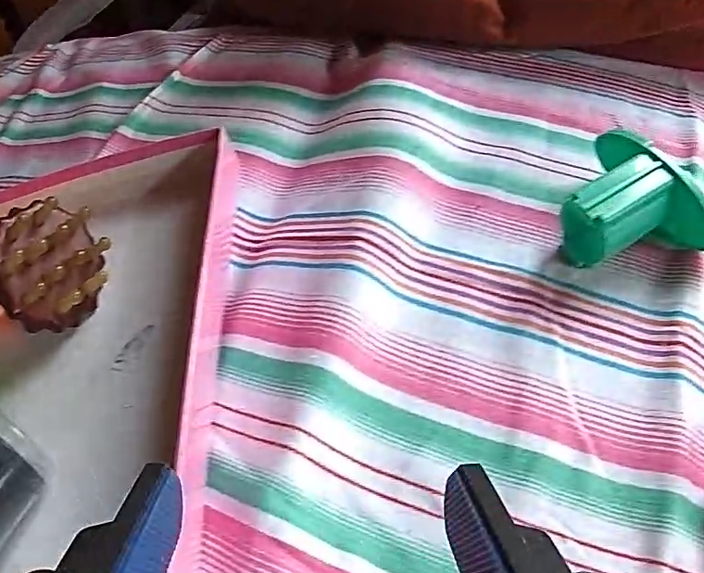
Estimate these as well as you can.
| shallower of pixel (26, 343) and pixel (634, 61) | pixel (26, 343) |
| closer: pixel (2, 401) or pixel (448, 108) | pixel (2, 401) |
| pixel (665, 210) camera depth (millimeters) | 225 |
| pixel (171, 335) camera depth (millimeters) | 240 |
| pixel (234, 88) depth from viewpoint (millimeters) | 366 |
